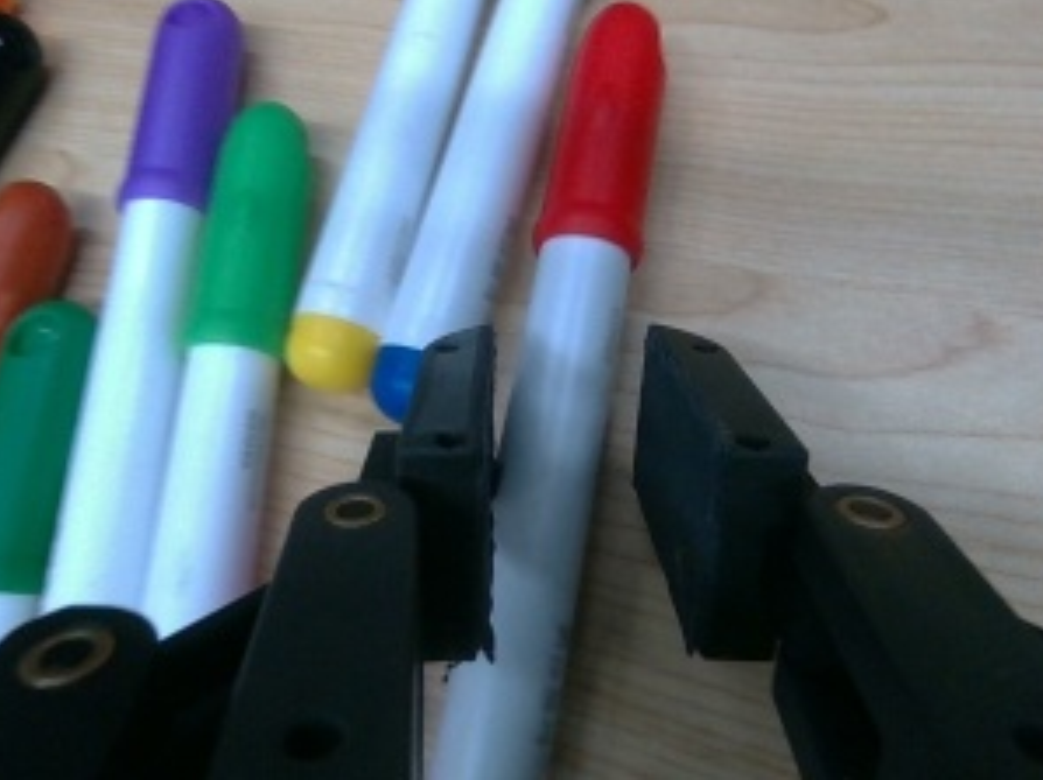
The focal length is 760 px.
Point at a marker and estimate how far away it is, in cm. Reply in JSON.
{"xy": [502, 704], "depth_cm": 9.8}
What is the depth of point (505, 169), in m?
0.124
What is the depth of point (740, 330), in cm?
12.1
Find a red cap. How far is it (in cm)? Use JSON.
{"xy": [610, 124], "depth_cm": 12.2}
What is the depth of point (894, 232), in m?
0.123
